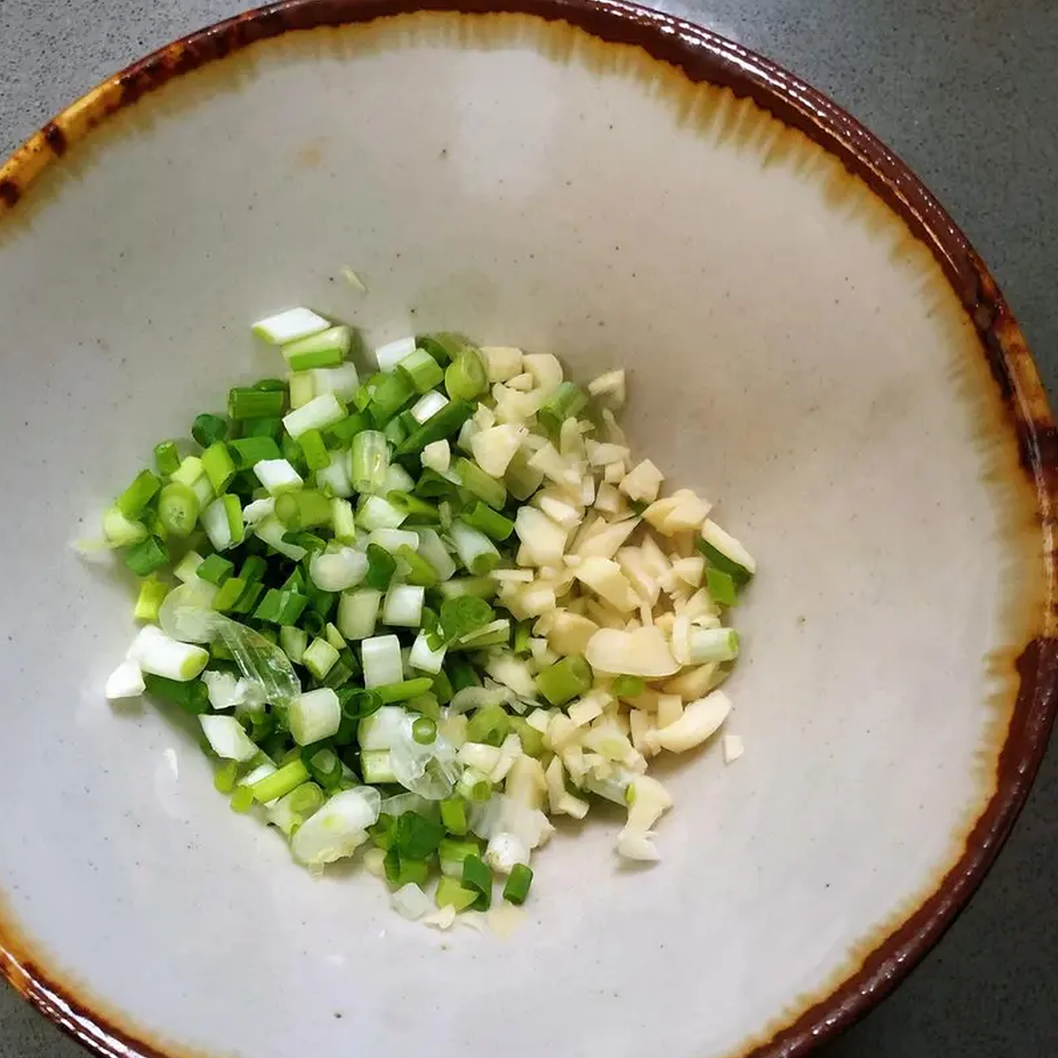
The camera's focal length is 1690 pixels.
Can you tell whether the pile of chopped aromatics is broader than 5 centimetres? Write 1 for yes and 0 for no.
1
Give me the longest visible dimension of the chopped green onion at 289,325. I need it in cm. Just the number.
1.0
How far would I have to move to get from the bowl interior at 716,404 to the chopped green onion at 289,325 in a straight line in cm? Just the number.
5.8
For my lab report, what is the width of the chopped green onion at 289,325 in cm? Just the number.
0.4
